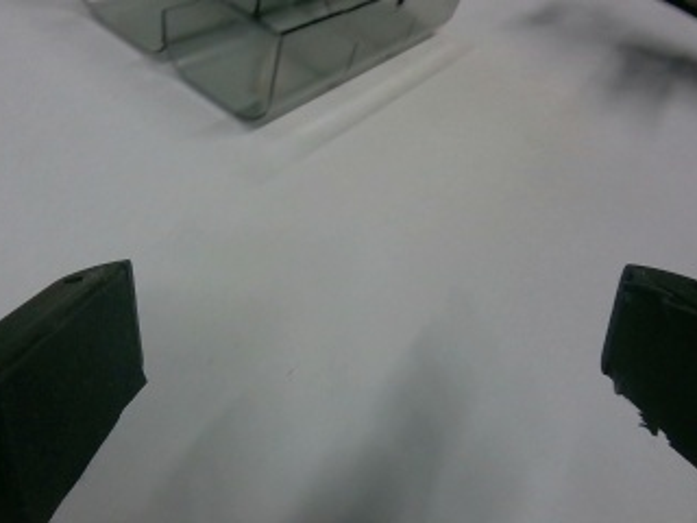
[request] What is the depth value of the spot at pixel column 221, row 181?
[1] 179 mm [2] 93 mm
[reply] 1
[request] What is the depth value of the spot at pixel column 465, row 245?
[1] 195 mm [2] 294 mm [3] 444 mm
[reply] 1
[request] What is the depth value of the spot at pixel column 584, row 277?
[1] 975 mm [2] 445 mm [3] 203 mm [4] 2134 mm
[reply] 3
